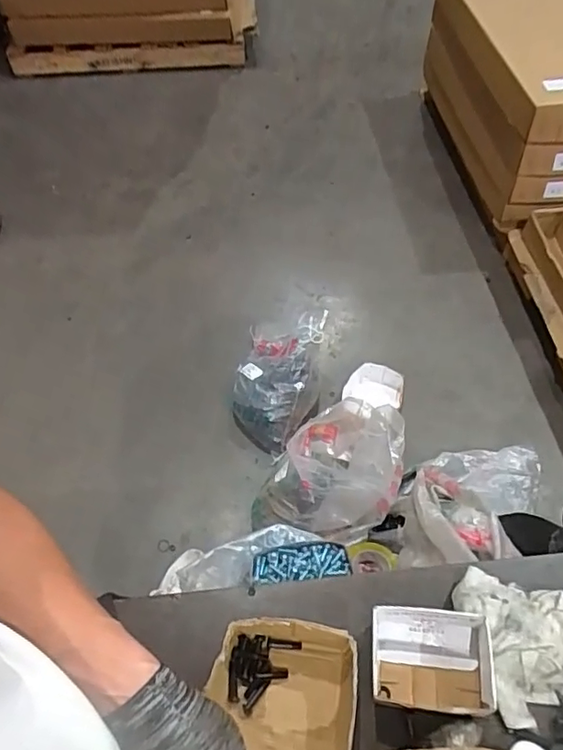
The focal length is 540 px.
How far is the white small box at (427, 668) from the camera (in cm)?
56.9
